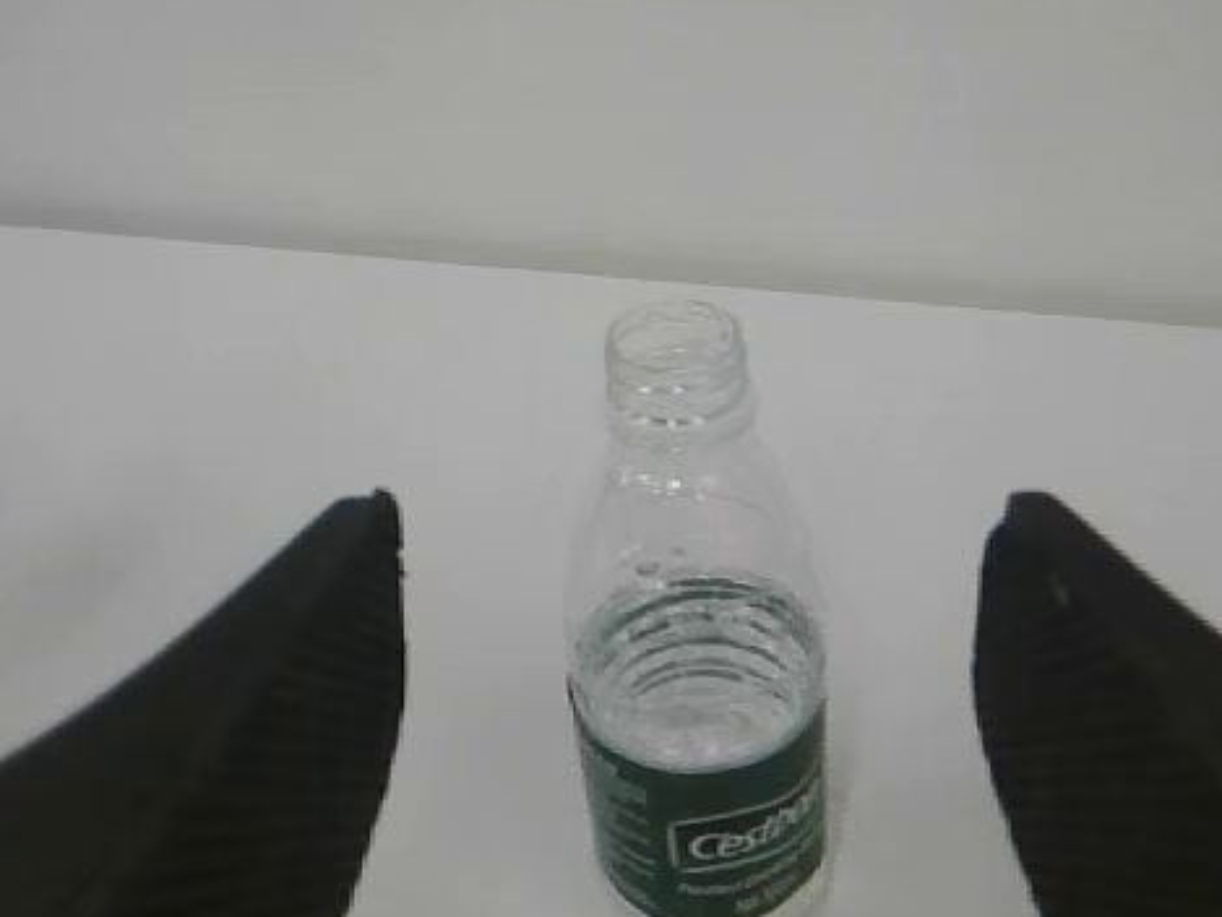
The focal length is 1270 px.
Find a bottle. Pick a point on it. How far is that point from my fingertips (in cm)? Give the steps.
Where the fingertips would meet: pixel (681, 541), depth ≈ 12.1 cm
Bottle: pixel (696, 647), depth ≈ 27.7 cm
Forward = object depth - fingertip depth = 27.7 - 12.1 = 15.6 cm
Right of the fingertips ≈ 0.2 cm
Down from the fingertips ≈ 5.6 cm
Straight-line distance = √(forward² + right² + down²) = √(15.6² + 0.2² + 5.6²) = 16.6 cm
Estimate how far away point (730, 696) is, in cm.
27.9
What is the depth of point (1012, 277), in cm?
56.1
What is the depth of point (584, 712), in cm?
28.8
